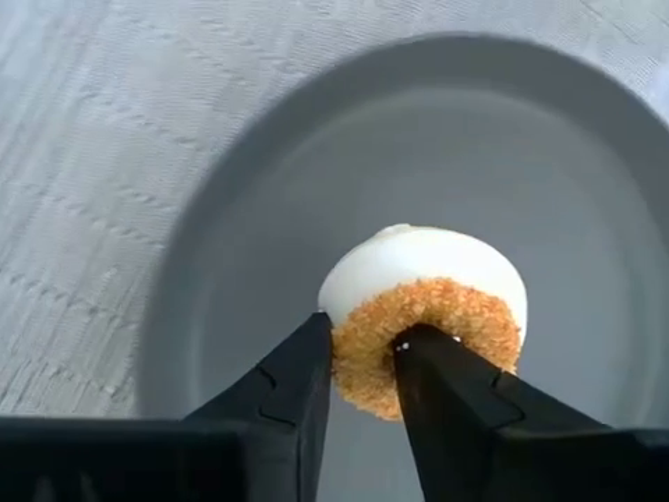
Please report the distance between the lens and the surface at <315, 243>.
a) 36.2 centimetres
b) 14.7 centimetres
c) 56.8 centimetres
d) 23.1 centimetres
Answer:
b
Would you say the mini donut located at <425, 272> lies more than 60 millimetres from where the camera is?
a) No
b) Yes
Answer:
b
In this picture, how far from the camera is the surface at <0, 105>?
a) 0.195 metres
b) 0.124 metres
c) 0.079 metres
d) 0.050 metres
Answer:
b
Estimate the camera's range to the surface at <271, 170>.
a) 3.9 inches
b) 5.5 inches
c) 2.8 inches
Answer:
b
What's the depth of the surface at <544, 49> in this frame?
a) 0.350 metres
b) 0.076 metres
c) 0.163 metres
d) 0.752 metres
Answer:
c
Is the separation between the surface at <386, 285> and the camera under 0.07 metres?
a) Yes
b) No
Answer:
b
